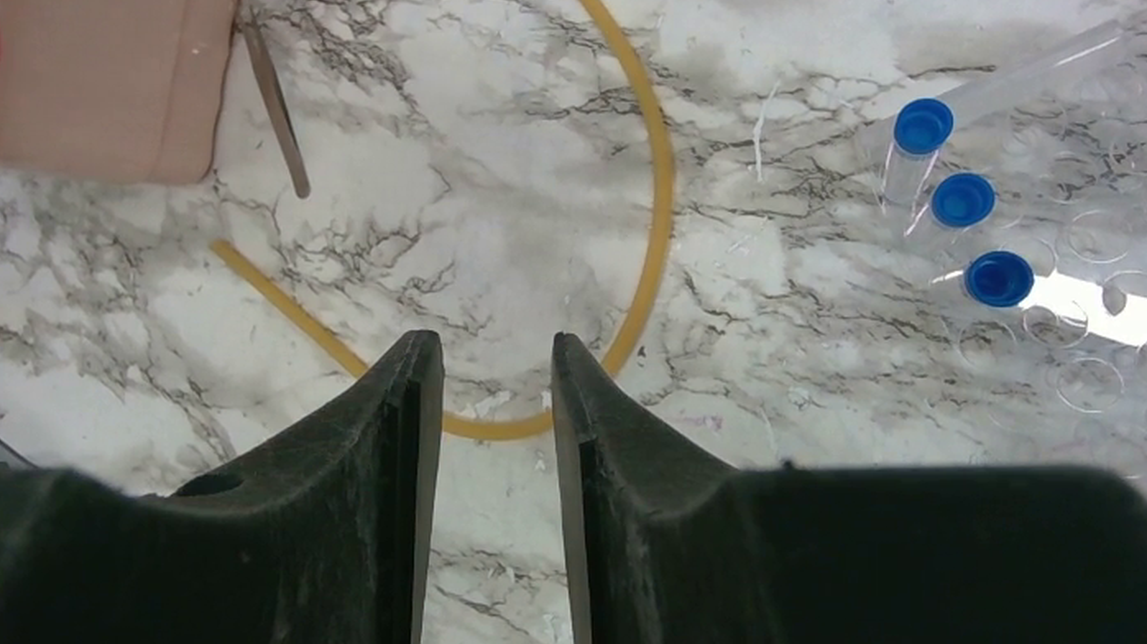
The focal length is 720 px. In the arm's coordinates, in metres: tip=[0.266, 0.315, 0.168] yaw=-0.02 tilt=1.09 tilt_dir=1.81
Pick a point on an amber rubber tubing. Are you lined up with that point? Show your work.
Amber rubber tubing: at (483, 431)
Where the gripper would land if lowered vertically: (676, 361)
Offset right in the image ≈ -0.086 m
Offset up in the image ≈ -0.029 m
Image right, in the arm's axes = (cos(yaw), sin(yaw)) = (cos(-0.02), sin(-0.02)) = (1.000, -0.020)
Image up, in the arm's axes = (-sin(yaw), cos(yaw)) = (0.020, 1.000)
Move = offset right × image right + offset up × image up = -0.086 × (1.000, -0.020) + (-0.029) × (0.020, 1.000) = (-0.087, -0.027) m
Goal = tip + move = (0.266, 0.315) + (-0.087, -0.027) = (0.179, 0.288) m
Distance to move = √((-0.087)² + (-0.027)²) = 0.091 m
Lined up (within 0.02 m)? 0.091 ≥ 0.02, so no
